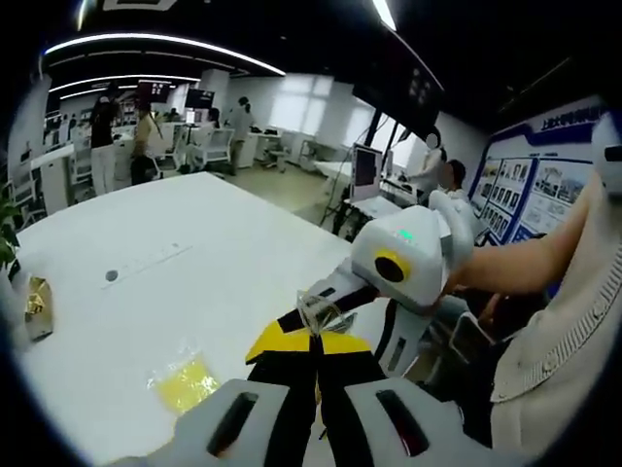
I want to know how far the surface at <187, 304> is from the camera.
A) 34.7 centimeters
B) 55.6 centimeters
A
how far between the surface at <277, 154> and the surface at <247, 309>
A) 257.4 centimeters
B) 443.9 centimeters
B
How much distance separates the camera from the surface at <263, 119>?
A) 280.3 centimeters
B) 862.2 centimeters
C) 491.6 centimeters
C
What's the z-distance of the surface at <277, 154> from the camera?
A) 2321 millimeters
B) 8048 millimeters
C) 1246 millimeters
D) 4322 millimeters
D
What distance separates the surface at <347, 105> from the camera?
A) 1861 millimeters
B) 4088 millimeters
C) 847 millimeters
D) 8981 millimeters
B
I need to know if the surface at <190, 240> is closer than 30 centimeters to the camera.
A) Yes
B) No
B
